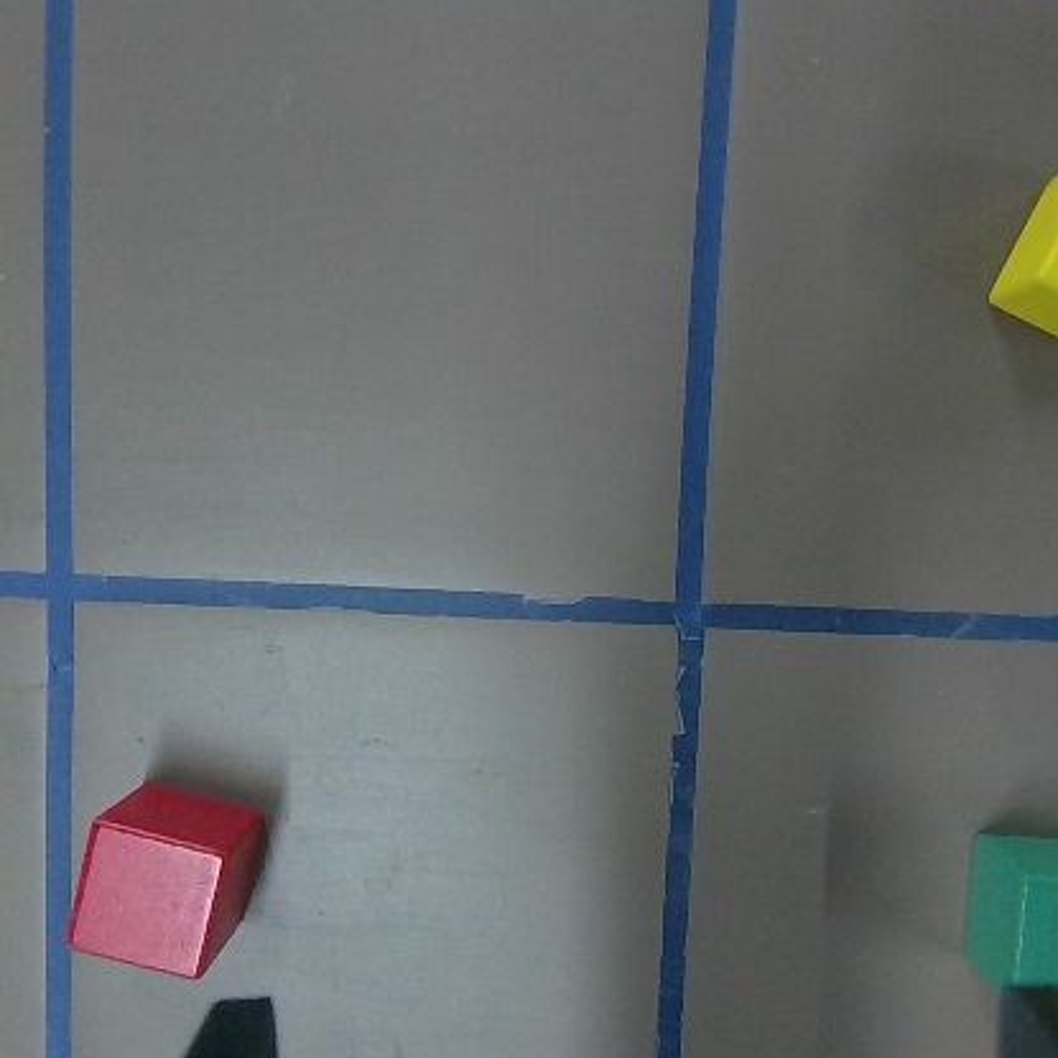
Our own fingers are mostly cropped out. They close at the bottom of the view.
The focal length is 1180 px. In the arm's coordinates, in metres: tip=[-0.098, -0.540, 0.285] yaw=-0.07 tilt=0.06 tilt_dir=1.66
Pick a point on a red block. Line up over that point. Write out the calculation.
Red block: at (169, 862)
Going straight down, the gripper lands at: (583, 703)
Offset right in the image ≈ -0.145 m
Offset up in the image ≈ -0.046 m
Image right, in the arm's axes = (cos(yaw), sin(yaw)) = (cos(-0.07), sin(-0.07)) = (0.998, -0.070)
Image up, in the arm's axes = (-sin(yaw), cos(yaw)) = (0.070, 0.998)
Move = offset right × image right + offset up × image up = -0.145 × (0.998, -0.070) + (-0.046) × (0.070, 0.998) = (-0.148, -0.036) m
Goal = tip + move = (-0.098, -0.540) + (-0.148, -0.036) = (-0.246, -0.576) m
Distance to move = √((-0.148)² + (-0.036)²) = 0.152 m
Already lined up (within 0.02 m)? 0.152 ≥ 0.02, so no
